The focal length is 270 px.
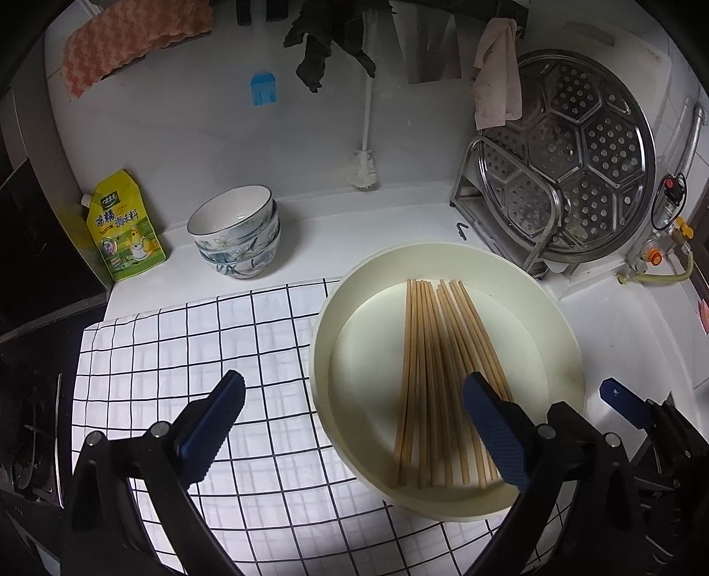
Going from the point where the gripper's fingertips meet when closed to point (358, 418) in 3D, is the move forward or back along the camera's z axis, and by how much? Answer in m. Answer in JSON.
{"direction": "forward", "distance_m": 0.106}

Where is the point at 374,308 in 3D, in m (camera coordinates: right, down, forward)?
(0.023, 0.013, 0.309)

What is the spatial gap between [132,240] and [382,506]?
499 mm

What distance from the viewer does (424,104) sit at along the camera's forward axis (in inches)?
12.91

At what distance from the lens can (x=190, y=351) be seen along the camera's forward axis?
0.936 ft

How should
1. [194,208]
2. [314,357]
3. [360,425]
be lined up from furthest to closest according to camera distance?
1. [194,208]
2. [360,425]
3. [314,357]

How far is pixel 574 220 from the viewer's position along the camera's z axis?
0.255 m

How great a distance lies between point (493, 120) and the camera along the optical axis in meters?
0.268

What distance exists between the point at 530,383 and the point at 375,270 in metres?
0.225

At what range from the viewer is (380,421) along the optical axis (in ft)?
0.770

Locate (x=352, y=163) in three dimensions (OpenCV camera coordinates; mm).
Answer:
(-3, -208, 386)

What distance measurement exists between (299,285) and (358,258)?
0.340 ft

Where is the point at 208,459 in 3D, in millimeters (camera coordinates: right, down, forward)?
(-50, 55, 71)

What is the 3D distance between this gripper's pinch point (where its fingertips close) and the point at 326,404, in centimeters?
10.8

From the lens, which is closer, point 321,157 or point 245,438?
point 245,438

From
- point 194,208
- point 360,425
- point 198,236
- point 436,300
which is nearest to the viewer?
point 360,425

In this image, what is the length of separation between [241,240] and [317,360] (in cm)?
16.4

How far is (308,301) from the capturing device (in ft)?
1.079

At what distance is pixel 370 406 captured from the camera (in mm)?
243

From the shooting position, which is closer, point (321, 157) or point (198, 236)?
point (198, 236)

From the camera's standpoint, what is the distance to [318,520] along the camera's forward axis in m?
0.191

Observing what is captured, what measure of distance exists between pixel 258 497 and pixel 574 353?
0.364m

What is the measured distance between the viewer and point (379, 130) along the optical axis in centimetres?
35.5

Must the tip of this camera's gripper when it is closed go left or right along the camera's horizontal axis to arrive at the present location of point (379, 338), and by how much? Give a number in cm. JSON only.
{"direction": "right", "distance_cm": 2.7}

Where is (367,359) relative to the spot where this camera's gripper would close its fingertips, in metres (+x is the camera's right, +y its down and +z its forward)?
(0.013, 0.028, 0.142)

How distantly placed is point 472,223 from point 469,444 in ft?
1.216

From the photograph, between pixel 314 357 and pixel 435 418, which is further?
pixel 435 418
